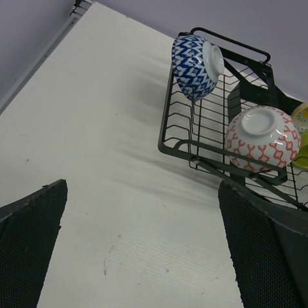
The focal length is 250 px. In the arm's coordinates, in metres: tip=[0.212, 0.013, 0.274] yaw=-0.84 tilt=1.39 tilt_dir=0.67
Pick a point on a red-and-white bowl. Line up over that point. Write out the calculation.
Red-and-white bowl: pixel (262, 138)
Spot straight below the gripper: (95, 262)
Offset right in the image ≈ 0.206 m
Offset up in the image ≈ 0.151 m
Image right, in the arm's axes = (cos(yaw), sin(yaw)) = (cos(-0.84), sin(-0.84)) = (0.667, -0.745)
Image up, in the arm's axes = (-sin(yaw), cos(yaw)) = (0.745, 0.667)
Move = offset right × image right + offset up × image up = 0.206 × (0.667, -0.745) + 0.151 × (0.745, 0.667) = (0.250, -0.053) m
Target = tip + move = (0.212, 0.013) + (0.250, -0.053) = (0.462, -0.040) m
Length of the move = √(0.250² + (-0.053)²) = 0.256 m
Already lined up (within 0.02 m)? 0.256 ≥ 0.02, so no
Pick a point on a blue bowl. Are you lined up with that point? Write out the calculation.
Blue bowl: pixel (196, 66)
Spot straight below the gripper: (95, 262)
Offset right in the image ≈ 0.111 m
Offset up in the image ≈ 0.267 m
Image right, in the arm's axes = (cos(yaw), sin(yaw)) = (cos(-0.84), sin(-0.84)) = (0.667, -0.745)
Image up, in the arm's axes = (-sin(yaw), cos(yaw)) = (0.745, 0.667)
Move = offset right × image right + offset up × image up = 0.111 × (0.667, -0.745) + 0.267 × (0.745, 0.667) = (0.273, 0.095) m
Target = tip + move = (0.212, 0.013) + (0.273, 0.095) = (0.485, 0.108) m
Length of the move = √(0.273² + 0.095²) = 0.289 m
Lined up (within 0.02 m)? 0.289 ≥ 0.02, so no
